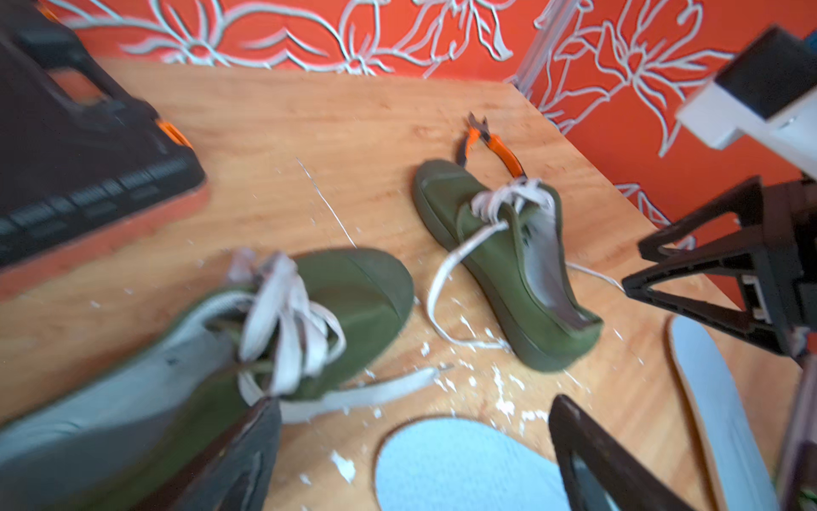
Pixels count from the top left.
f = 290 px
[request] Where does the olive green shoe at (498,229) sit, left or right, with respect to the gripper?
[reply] right
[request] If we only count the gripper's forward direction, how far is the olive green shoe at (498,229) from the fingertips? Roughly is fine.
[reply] 182 millimeters
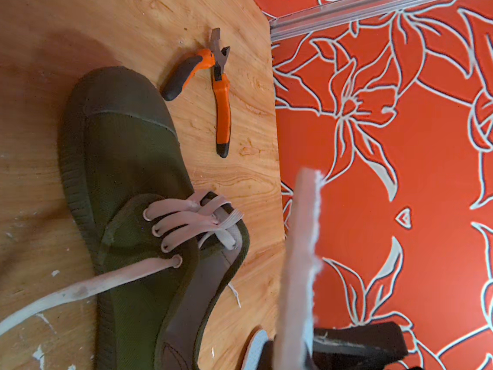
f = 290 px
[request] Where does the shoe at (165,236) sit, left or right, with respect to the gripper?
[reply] left
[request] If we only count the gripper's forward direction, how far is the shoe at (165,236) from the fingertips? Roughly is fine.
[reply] 96 millimeters
